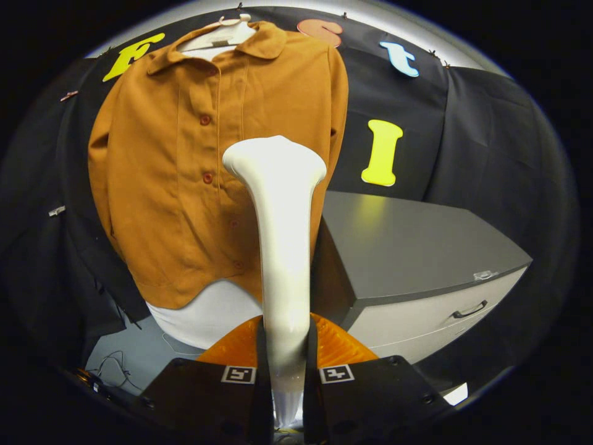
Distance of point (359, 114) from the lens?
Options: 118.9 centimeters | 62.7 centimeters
62.7 centimeters
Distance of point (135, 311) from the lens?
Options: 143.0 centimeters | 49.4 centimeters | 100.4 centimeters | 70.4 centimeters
100.4 centimeters
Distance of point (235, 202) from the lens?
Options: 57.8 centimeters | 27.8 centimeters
27.8 centimeters
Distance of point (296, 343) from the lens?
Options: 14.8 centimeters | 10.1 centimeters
10.1 centimeters
